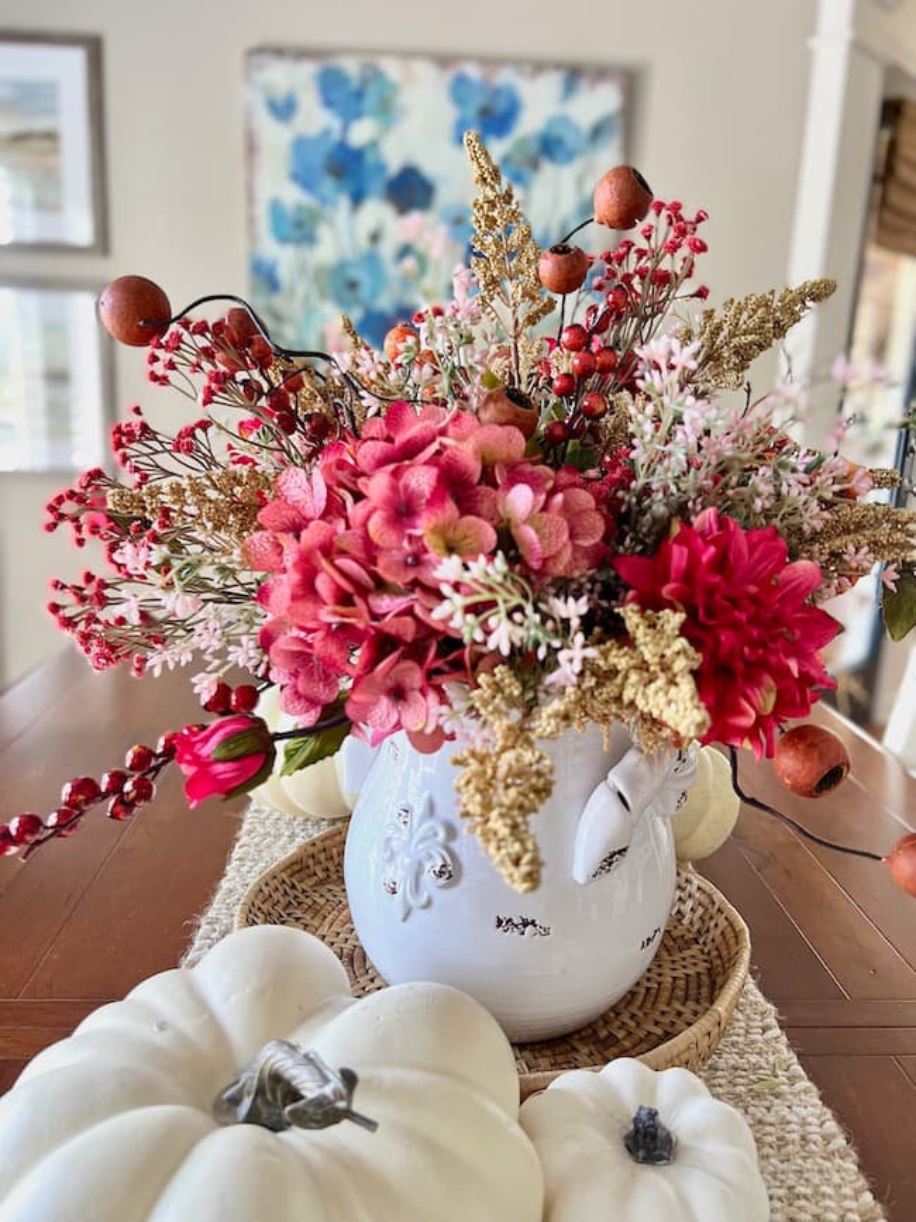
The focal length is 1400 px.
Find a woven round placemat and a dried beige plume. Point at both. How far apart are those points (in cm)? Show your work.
Woven round placemat: at (624, 1029), depth ~ 90.5 cm
Dried beige plume: at (505, 261), depth ~ 83.9 cm
Gap across the image ~ 48.7 cm
Depth gap = 90.5 - 83.9 = 6.6 cm
Total distance = sqrt(gap across the image**2 + depth gap**2) = sqrt(48.7**2 + 6.6**2) = 49.1 cm
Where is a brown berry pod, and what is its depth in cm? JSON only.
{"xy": [811, 760], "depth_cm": 78.8}
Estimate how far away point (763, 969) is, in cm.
98.9
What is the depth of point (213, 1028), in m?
0.752
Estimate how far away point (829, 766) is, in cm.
78.5
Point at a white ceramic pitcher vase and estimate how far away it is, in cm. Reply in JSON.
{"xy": [491, 919], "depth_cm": 83.3}
